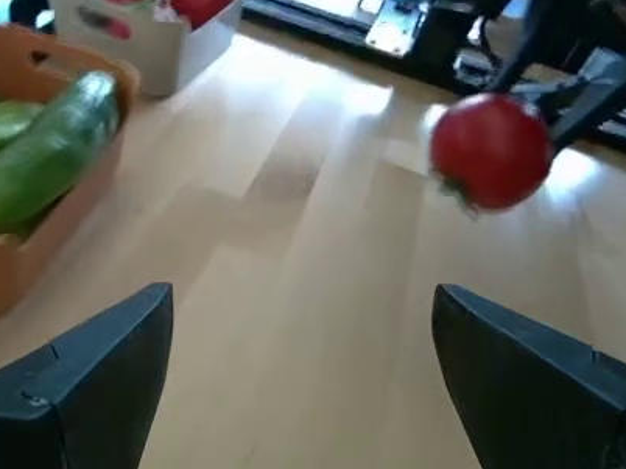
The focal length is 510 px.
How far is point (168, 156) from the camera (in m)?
0.424
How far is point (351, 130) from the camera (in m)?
0.505
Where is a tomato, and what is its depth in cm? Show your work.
Location: (491, 144)
Opposite edges: (450, 107), (533, 191)
Size in the image = √((533 - 450)² + (191 - 107)²) = 118 px
Actual size ≈ 6.8 cm
Depth = focal length · actual size / size in the image = 510 · 6.8 / 118 = 29.4 cm
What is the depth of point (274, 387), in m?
0.296
